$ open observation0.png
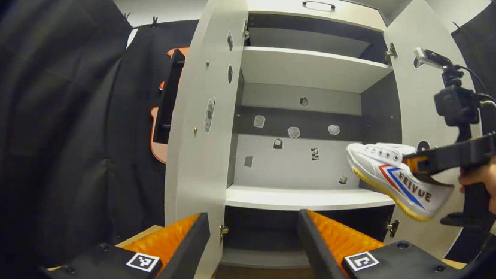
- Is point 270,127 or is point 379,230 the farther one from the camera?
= point 270,127
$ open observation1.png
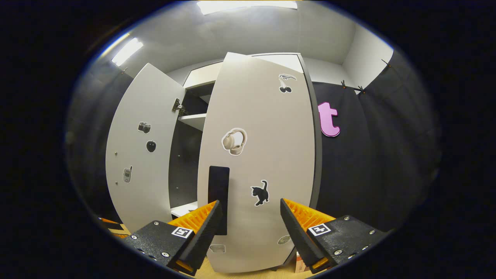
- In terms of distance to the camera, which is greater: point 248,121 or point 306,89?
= point 306,89
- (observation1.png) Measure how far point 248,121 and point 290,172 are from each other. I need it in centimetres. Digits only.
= 15.6
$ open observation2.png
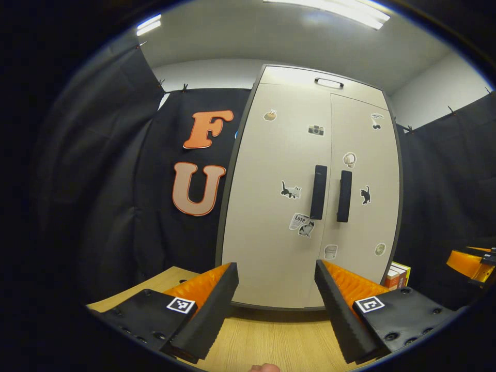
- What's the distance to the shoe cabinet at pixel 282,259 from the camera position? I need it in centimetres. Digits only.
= 38.3
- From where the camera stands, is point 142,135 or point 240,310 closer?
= point 240,310
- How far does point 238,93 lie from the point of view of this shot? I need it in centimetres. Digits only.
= 105.1
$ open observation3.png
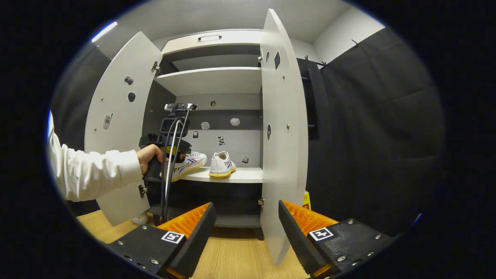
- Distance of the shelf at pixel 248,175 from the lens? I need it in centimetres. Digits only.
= 47.8
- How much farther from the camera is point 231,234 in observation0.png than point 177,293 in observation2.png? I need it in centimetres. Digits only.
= 52.9
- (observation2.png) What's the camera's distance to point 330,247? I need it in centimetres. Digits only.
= 36.7
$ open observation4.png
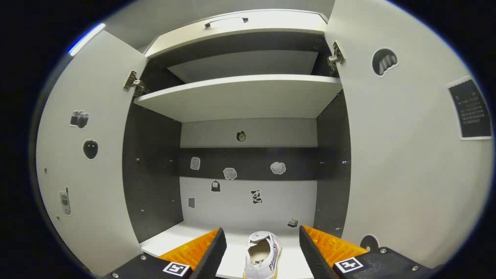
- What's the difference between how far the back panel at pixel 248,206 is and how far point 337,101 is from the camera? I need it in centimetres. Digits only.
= 19.1
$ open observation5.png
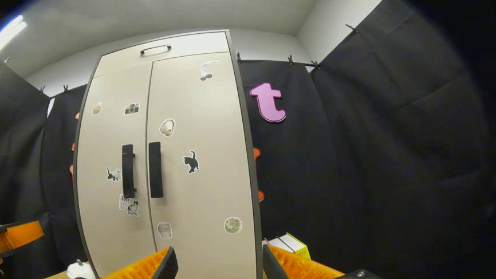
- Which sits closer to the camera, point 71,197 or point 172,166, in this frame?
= point 172,166
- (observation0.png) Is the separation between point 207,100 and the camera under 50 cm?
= Yes
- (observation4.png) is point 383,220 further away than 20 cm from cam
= No
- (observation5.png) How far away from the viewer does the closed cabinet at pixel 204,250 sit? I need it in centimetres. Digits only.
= 36.0
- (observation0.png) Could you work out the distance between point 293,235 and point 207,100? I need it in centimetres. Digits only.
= 62.4
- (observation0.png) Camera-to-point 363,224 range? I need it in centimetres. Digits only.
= 56.0
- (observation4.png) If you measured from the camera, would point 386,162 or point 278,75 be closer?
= point 386,162
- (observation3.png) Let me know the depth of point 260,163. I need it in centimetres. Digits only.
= 66.1
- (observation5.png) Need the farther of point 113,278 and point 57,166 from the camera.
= point 57,166
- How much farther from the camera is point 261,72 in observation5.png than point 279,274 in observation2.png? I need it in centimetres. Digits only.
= 72.3
